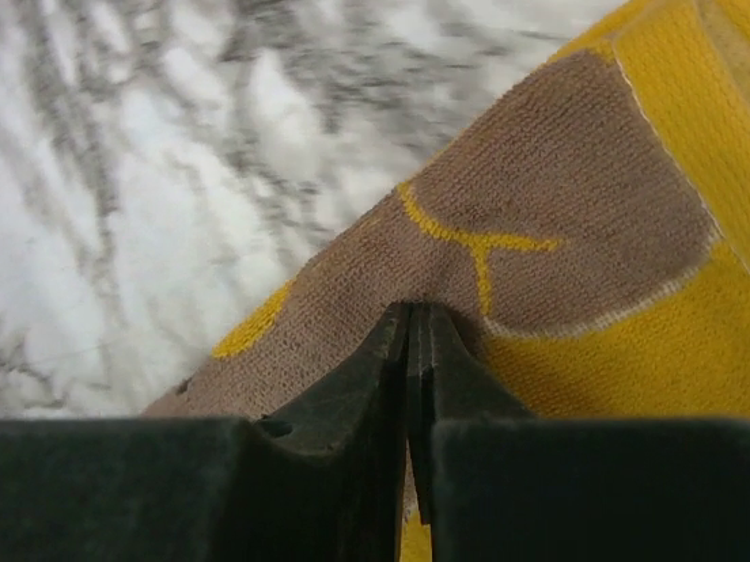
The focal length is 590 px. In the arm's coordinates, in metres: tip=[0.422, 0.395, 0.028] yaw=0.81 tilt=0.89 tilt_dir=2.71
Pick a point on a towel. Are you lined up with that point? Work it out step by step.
Towel: at (694, 253)
Going straight down, the gripper lands at: (427, 307)
Offset right in the picture ≈ 0.065 m
Offset up in the picture ≈ 0.016 m
Picture right, in the arm's axes = (cos(yaw), sin(yaw)) = (cos(0.81), sin(0.81)) = (0.689, 0.724)
Picture up, in the arm's axes = (-sin(yaw), cos(yaw)) = (-0.724, 0.689)
Move = offset right · picture right + offset up · picture up = 0.065 · (0.689, 0.724) + 0.016 · (-0.724, 0.689) = (0.033, 0.058) m
Goal = tip + move = (0.422, 0.395) + (0.033, 0.058) = (0.455, 0.453) m
Length of the move = √(0.033² + 0.058²) = 0.067 m
Lined up (within 0.02 m)? 0.067 ≥ 0.02, so no
